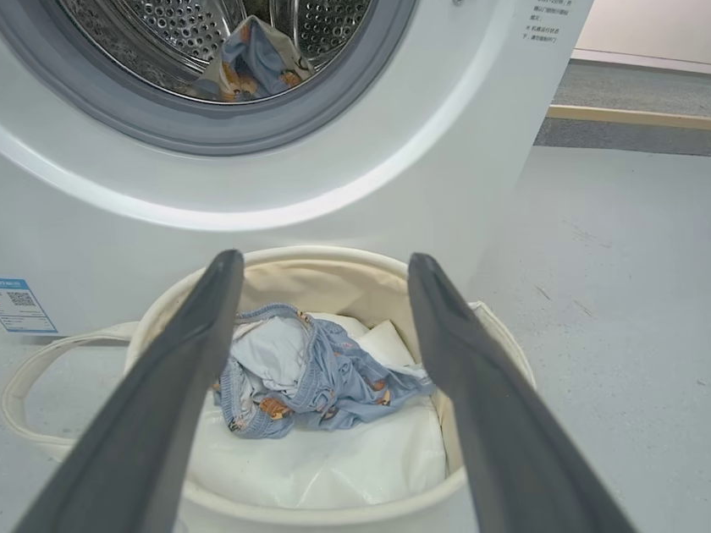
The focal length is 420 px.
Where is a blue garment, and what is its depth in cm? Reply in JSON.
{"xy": [350, 392], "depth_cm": 39.9}
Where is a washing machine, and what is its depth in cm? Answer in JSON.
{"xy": [12, 43], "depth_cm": 31.3}
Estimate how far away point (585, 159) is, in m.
1.11
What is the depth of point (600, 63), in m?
1.34
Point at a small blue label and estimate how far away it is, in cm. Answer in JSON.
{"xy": [8, 294], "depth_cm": 48.2}
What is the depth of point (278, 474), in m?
0.35
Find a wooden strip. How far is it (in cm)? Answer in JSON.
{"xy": [575, 112], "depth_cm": 109.0}
